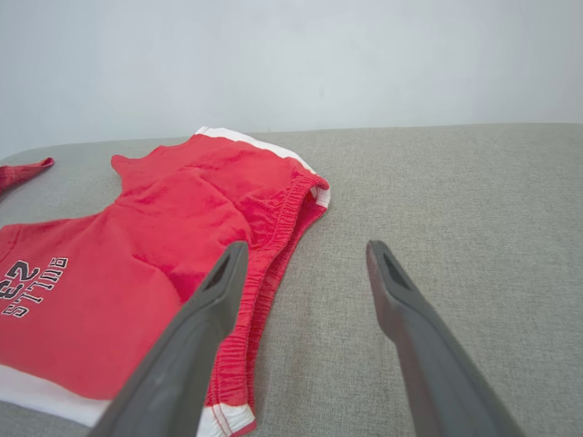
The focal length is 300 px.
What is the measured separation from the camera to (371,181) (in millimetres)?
286

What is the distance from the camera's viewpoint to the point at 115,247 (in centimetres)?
26.2

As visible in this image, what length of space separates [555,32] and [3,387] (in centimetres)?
71.2

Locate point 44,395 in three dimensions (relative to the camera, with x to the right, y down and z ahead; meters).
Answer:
(-0.162, 0.116, 0.198)

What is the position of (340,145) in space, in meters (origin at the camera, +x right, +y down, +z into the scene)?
(0.059, -0.088, 0.356)

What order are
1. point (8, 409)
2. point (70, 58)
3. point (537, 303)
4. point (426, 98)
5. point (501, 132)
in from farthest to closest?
point (70, 58), point (426, 98), point (501, 132), point (8, 409), point (537, 303)

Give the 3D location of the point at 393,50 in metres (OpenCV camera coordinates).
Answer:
(0.161, -0.267, 0.452)

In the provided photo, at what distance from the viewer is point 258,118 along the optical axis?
1.936 ft

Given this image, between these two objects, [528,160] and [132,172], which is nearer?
[528,160]

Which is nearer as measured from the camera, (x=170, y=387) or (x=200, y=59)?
(x=170, y=387)

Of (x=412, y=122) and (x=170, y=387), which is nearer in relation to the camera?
(x=170, y=387)

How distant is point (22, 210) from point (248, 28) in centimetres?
40.8

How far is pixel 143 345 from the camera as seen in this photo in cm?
18.7

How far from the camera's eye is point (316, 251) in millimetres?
231

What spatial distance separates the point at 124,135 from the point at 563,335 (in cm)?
80.9

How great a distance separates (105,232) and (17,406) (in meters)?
0.139

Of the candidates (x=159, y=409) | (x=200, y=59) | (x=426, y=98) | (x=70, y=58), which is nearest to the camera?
(x=159, y=409)

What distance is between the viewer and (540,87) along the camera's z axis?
0.428 metres

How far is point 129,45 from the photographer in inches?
21.91

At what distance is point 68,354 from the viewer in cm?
20.3

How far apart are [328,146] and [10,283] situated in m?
0.334

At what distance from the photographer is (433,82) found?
466 millimetres

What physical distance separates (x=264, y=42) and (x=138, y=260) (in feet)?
1.381
